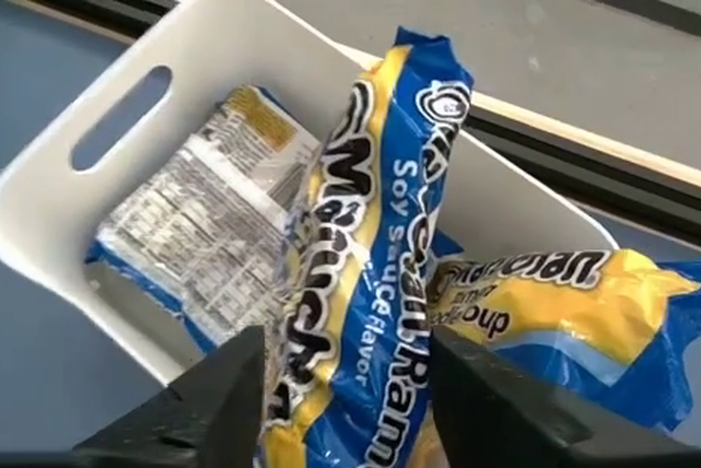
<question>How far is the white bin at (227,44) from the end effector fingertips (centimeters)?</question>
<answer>15.6 cm.</answer>
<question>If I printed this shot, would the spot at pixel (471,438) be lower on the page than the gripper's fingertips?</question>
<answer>Yes.</answer>
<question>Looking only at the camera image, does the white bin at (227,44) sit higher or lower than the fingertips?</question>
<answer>Higher.</answer>
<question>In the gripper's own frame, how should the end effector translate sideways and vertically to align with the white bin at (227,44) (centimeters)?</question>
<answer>4.5 cm to the left / 7.2 cm up.</answer>
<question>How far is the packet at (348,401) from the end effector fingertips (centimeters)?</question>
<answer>1.2 cm.</answer>
